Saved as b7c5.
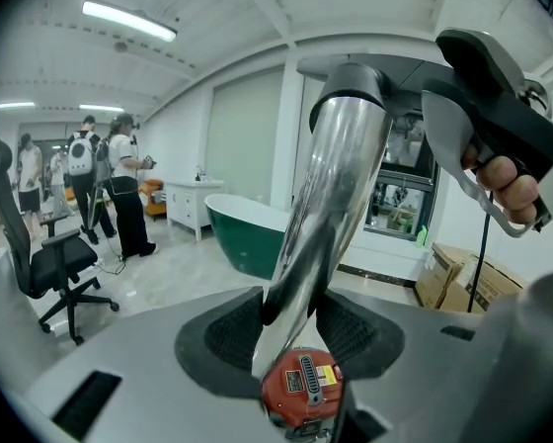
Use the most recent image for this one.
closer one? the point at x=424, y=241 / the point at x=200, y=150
the point at x=424, y=241
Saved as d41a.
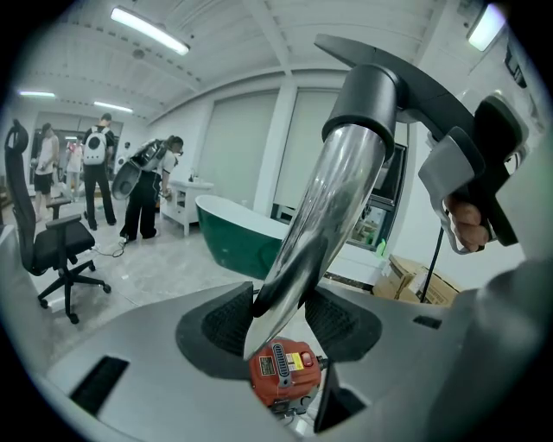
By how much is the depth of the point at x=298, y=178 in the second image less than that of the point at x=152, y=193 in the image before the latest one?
53 cm
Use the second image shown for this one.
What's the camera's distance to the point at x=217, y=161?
206 cm
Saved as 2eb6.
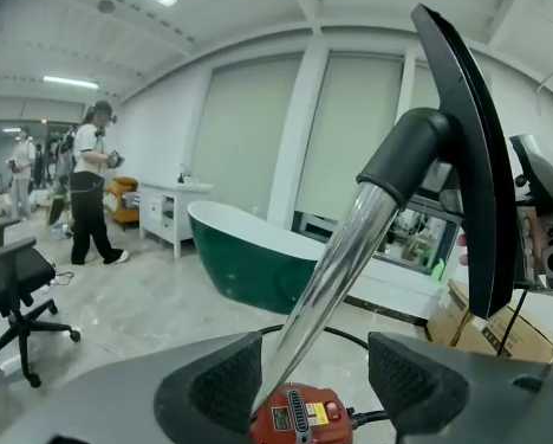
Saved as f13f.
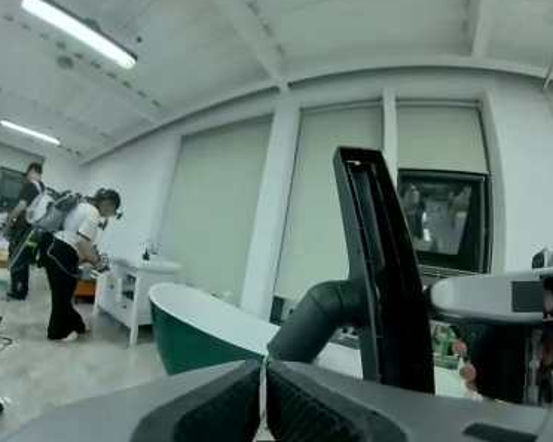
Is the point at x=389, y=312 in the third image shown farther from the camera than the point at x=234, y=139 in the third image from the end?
no
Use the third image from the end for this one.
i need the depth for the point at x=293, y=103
151 cm
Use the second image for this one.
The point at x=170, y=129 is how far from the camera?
231 cm
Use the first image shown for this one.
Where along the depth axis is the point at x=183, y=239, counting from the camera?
188 cm
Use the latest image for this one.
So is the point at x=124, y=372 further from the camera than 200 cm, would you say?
no
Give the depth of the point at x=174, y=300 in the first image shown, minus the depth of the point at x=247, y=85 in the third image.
-112 cm
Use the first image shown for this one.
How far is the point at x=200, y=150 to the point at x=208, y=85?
123 cm
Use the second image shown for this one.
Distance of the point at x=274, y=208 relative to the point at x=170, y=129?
335 cm
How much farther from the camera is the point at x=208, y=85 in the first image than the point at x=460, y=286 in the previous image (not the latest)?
116 cm
